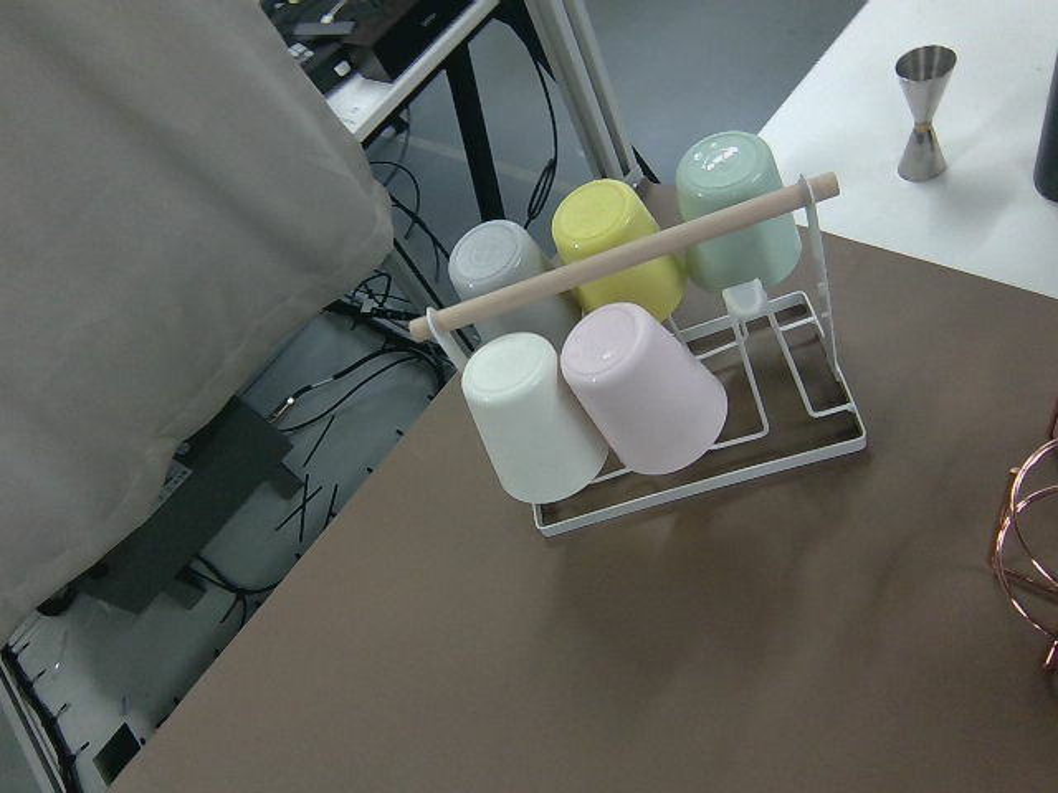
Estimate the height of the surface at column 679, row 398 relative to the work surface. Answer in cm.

12.4 centimeters

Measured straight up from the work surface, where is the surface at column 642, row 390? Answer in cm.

14.2 centimeters

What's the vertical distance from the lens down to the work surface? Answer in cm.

45.7 centimeters

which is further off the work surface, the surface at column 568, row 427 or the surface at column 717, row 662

the surface at column 568, row 427

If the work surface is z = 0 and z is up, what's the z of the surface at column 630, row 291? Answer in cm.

14.5 centimeters

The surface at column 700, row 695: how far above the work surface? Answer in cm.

0.0 centimeters

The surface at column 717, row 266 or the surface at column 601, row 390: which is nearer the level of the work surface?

the surface at column 717, row 266

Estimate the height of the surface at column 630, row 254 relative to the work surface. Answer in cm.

18.5 centimeters

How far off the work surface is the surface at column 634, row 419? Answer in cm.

12.7 centimeters

